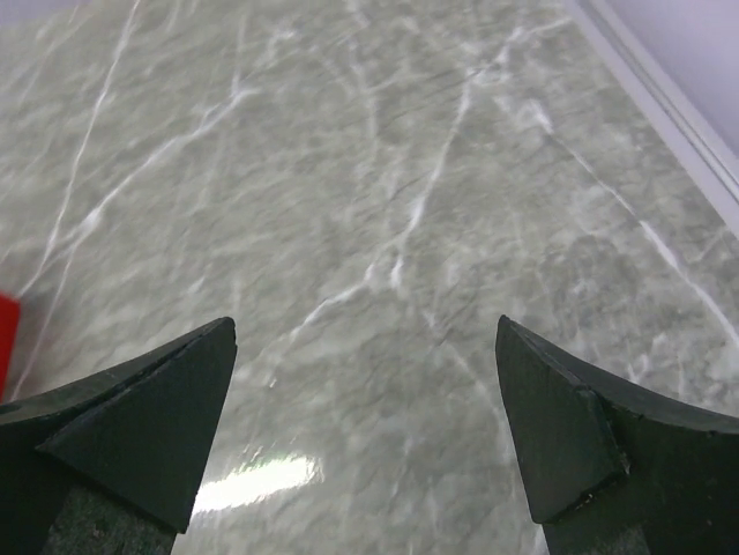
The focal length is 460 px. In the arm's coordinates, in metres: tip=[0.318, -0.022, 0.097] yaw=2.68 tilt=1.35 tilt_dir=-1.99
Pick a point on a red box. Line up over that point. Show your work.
Red box: pixel (8, 306)
Where the gripper would land: (398, 392)
Error right in the picture ≈ -0.240 m
Error up in the picture ≈ 0.055 m
Picture right, in the arm's axes = (cos(yaw), sin(yaw)) = (cos(2.68), sin(2.68)) = (-0.895, 0.445)
Picture up, in the arm's axes = (-sin(yaw), cos(yaw)) = (-0.445, -0.895)
Move = error right × picture right + error up × picture up = -0.240 × (-0.895, 0.445) + 0.055 × (-0.445, -0.895) = (0.190, -0.156) m
Target = tip + move = (0.318, -0.022) + (0.190, -0.156) = (0.508, -0.178) m
Distance to move = √(0.190² + (-0.156)²) = 0.246 m
Lined up before the move (within 0.02 m)? 0.246 ≥ 0.02, so no
